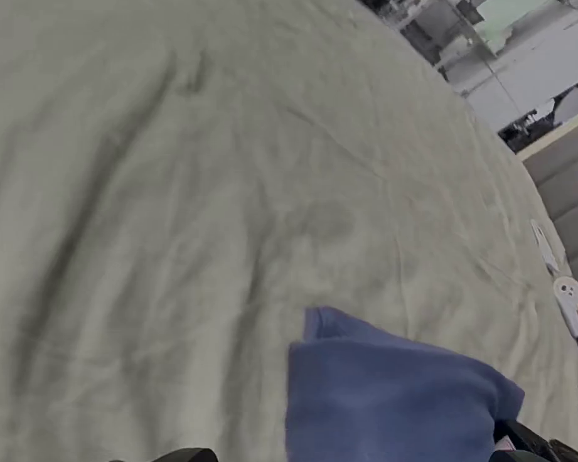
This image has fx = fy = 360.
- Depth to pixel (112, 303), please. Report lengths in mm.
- About 130 millimetres.
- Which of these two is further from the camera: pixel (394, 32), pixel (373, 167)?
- Pixel (394, 32).
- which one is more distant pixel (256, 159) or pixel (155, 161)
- Pixel (256, 159).
